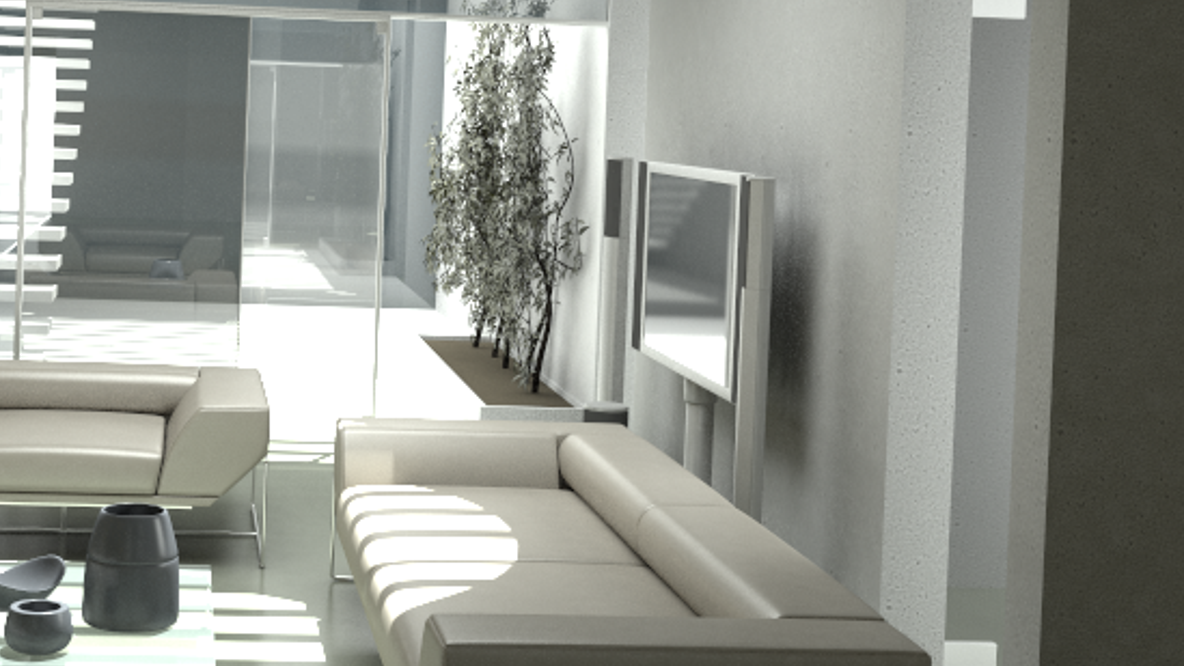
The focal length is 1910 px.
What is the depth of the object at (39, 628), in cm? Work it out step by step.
Opposite edges: (5, 628), (72, 628)
Actual span ~ 17.5 cm
Span in the image = 72 - 5 = 67 px
Distance from the camera = focal length * actual span / span in the image = 1910 * 17.5 / 67 = 498.9 cm
